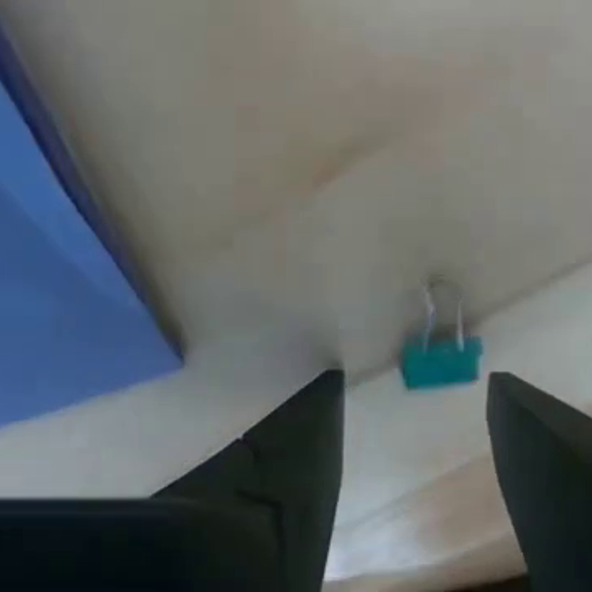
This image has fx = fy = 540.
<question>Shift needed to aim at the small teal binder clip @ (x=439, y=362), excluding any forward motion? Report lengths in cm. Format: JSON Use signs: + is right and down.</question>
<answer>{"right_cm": 0.4, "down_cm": -0.6}</answer>
